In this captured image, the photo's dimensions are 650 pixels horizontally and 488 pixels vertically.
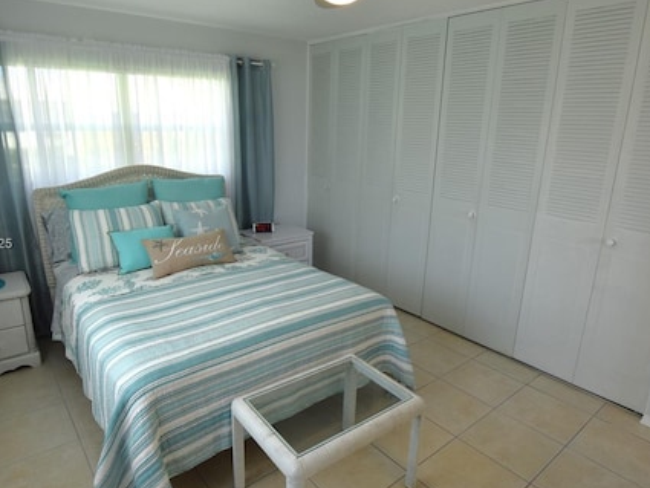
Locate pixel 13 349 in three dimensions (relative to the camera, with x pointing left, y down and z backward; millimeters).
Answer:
(1826, 615, -2387)

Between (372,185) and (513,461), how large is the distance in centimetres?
218

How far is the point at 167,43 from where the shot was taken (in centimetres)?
299

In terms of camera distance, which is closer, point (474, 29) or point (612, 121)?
point (612, 121)

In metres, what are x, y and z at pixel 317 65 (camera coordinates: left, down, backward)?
(0.08, -1.58, -3.75)

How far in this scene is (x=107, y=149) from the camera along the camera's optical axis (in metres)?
2.86

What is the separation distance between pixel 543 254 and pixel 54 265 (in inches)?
119

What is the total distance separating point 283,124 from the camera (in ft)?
12.5

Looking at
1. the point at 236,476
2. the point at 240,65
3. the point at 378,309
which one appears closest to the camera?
the point at 236,476

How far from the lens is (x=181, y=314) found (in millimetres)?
1911

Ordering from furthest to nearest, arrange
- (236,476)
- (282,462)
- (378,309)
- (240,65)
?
(240,65) → (378,309) → (236,476) → (282,462)

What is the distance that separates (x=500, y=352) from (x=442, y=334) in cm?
41

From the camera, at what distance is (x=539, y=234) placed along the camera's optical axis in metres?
2.58

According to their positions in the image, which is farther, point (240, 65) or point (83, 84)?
point (240, 65)

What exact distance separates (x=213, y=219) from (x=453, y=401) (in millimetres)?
1826

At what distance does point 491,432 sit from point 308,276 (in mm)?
1237

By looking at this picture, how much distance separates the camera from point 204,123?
3274mm

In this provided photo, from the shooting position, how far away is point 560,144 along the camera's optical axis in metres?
2.42

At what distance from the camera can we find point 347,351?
204cm

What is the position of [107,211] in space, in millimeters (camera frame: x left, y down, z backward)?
(1327, -196, -2516)

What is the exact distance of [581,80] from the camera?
90.8 inches

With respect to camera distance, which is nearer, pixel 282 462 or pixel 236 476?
pixel 282 462

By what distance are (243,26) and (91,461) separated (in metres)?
2.95
